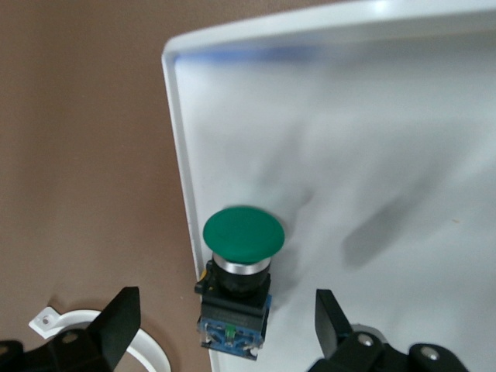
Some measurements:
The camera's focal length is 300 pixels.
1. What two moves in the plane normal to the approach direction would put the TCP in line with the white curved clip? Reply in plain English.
In the plane normal to the approach direction, the tool must move to align with the white curved clip by 21.7cm to the left and 11.4cm down.
